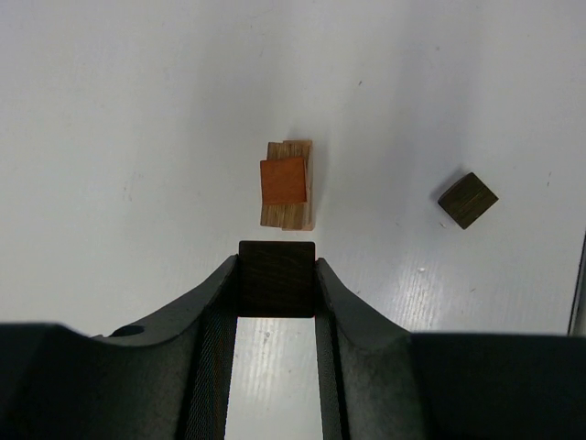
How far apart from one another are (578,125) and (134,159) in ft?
1.23

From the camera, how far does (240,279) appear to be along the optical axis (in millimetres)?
138

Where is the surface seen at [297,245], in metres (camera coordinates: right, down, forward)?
(0.002, 0.009, 0.140)

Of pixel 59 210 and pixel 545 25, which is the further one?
pixel 59 210

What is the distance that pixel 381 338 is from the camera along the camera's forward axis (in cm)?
7.2

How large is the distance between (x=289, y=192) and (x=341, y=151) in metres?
0.09

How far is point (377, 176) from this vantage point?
0.983 feet

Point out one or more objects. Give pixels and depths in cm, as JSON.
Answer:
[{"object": "reddish-brown block", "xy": [282, 181], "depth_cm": 23.7}, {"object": "dark brown block", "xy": [276, 264], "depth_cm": 13.9}]

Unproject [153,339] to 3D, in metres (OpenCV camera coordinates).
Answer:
(-0.026, 0.022, 0.068)

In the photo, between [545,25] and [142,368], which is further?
[545,25]

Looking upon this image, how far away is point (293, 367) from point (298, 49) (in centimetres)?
27.4

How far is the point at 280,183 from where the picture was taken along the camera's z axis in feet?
0.78

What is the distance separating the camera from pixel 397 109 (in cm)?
29.7

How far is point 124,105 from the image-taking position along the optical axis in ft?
1.07

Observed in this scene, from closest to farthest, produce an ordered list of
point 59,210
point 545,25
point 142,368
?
point 142,368
point 545,25
point 59,210

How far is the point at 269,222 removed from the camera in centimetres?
25.3

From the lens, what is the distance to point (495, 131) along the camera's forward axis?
28.8 centimetres

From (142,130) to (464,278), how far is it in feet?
1.01
